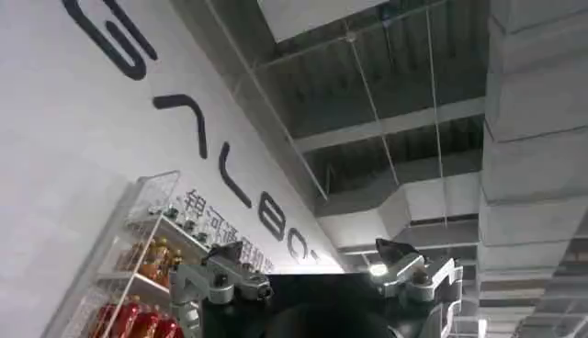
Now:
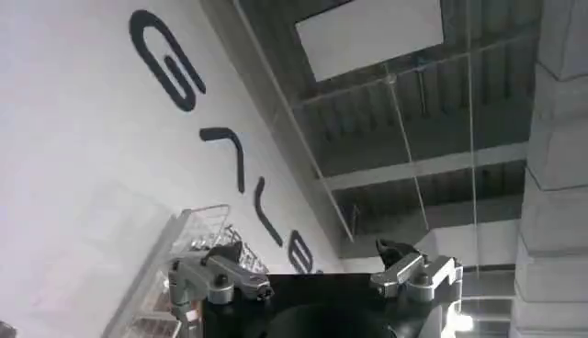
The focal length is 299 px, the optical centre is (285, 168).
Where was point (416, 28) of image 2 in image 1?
out of view
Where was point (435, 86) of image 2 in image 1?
[405, 43]
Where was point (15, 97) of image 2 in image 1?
out of view
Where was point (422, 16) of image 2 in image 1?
out of view
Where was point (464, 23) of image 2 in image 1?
out of view
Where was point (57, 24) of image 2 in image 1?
out of view
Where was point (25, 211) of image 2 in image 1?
out of view
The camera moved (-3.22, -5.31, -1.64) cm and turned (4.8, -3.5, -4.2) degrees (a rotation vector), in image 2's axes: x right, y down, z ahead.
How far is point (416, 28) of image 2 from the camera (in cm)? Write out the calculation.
In image 1: out of view, so can't triangulate
Depth by eye ≈ 144.7 cm
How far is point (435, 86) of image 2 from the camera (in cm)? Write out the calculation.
In image 1: (405, 43)
Lens distortion: small
Without the rotation = (405, 43) rotated by (-4.8, 3.5, 4.2) degrees = (431, 78)
Disparity in y = 78 - 86 = -8 px, too small to triangulate
Depth by eye ≈ 196.5 cm
